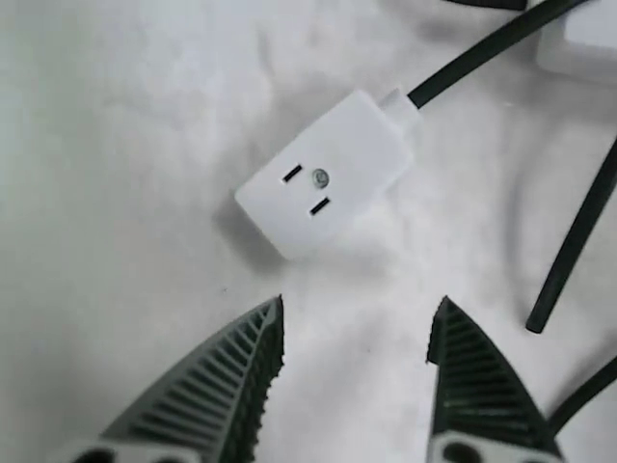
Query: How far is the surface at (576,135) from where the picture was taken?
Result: ~118 mm.
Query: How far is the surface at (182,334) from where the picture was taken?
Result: ~139 mm.
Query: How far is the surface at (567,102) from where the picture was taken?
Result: ~116 mm.
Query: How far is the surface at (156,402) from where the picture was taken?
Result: ~86 mm.
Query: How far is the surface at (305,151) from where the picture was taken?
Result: ~108 mm.
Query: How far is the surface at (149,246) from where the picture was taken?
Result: ~135 mm.
